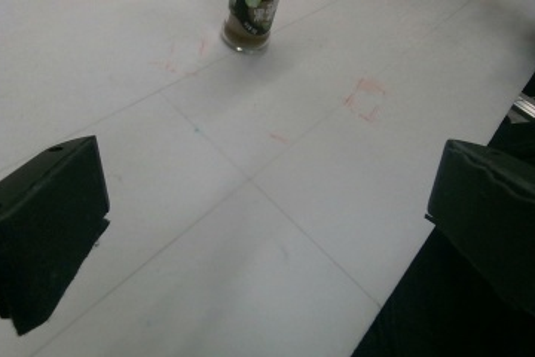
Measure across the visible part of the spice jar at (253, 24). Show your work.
Real span ~ 3.4 cm
Opposite edges: (228, 18), (270, 28)
Span in the image = sqrt((270 - 228)**2 + (28 - 18)**2) = 43 px
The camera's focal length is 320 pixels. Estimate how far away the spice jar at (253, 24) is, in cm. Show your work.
Distance = focal length * real span / span in the image = 320 * 3.4 / 43 = 25.3 cm
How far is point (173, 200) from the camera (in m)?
0.19
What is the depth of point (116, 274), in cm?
16.4
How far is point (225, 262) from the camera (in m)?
0.18
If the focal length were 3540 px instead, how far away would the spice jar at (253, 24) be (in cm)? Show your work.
Distance = focal length * real span / span in the image = 3540 * 3.4 / 43 = 279.9 cm
